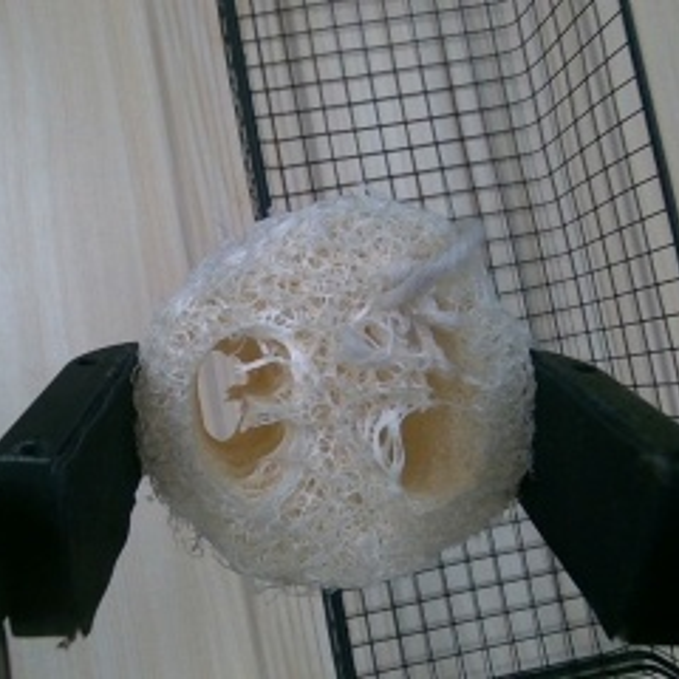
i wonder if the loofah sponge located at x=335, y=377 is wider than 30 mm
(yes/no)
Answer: yes
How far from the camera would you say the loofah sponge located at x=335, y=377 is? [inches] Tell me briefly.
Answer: The estimated depth of the loofah sponge located at x=335, y=377 from the camera is 3.2 in.
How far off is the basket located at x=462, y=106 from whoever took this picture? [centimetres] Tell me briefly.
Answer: The estimated depth of the basket located at x=462, y=106 from the camera is 30.1 cm.
